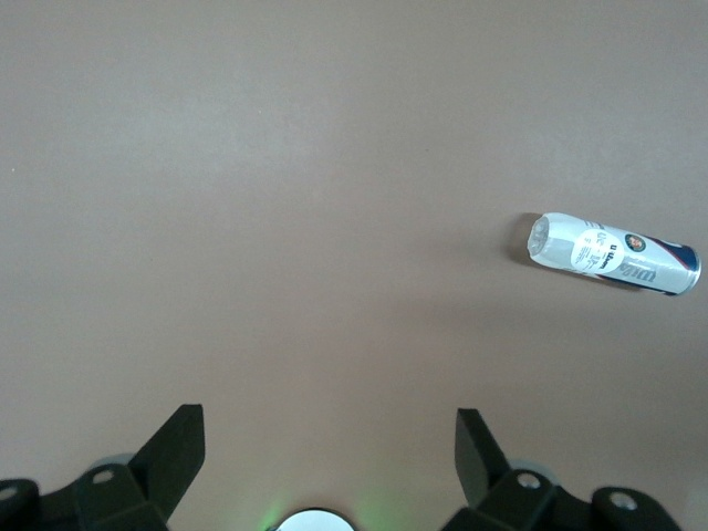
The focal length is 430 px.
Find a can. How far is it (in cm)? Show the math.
Position in the image: (571, 243)
Opposite edges: (608, 280), (621, 229)
Size in the image = sqrt((621 - 608)^2 + (280 - 229)^2) = 53 px
Real size: about 7.0 cm
Depth = focal length * real size / size in the image = 430 * 7.0 / 53 = 56.8 cm
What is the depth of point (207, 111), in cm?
60.3
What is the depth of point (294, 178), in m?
0.62
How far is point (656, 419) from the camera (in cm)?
69.5
